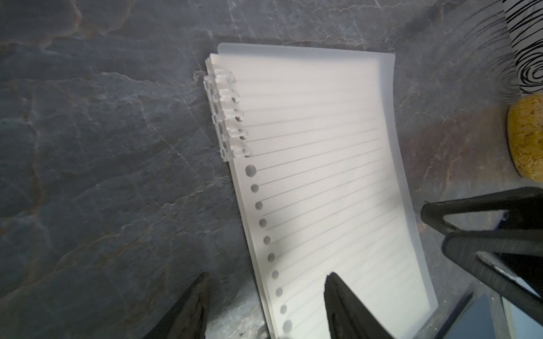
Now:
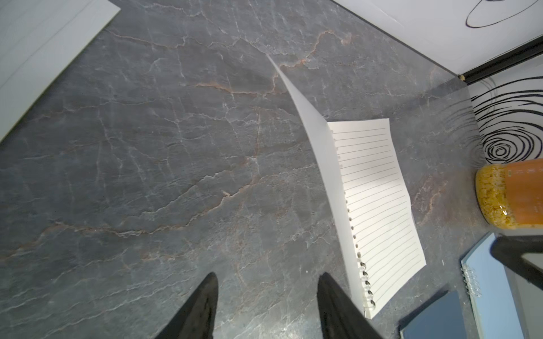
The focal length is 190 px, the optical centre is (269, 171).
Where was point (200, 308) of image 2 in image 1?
on the gripper
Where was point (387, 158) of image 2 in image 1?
[376, 124]
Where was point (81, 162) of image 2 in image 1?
out of view
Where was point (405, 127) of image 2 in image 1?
[406, 61]
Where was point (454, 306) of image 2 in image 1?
[482, 315]
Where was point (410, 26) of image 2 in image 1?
out of view
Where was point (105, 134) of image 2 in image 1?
out of view
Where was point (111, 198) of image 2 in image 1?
out of view
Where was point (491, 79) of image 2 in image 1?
out of view
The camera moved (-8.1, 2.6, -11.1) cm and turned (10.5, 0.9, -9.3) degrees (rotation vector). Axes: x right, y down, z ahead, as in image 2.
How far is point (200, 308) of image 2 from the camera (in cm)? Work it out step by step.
Same point in image 1: it moves with the camera, so can't triangulate
Estimated depth ≈ 7.0 cm
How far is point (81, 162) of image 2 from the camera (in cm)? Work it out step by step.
Same point in image 1: out of view, so can't triangulate
Estimated depth ≈ 12.0 cm
